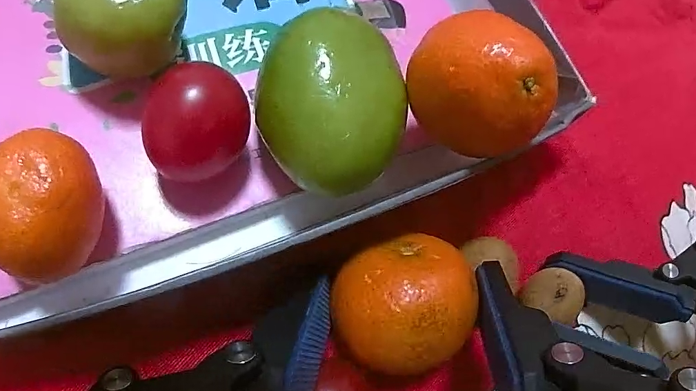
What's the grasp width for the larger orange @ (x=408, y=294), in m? 0.04 m
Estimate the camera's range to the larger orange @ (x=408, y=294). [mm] 100 mm
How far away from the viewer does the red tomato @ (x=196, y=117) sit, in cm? 10 cm
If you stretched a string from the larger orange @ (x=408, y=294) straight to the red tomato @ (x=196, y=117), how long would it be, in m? 0.07 m
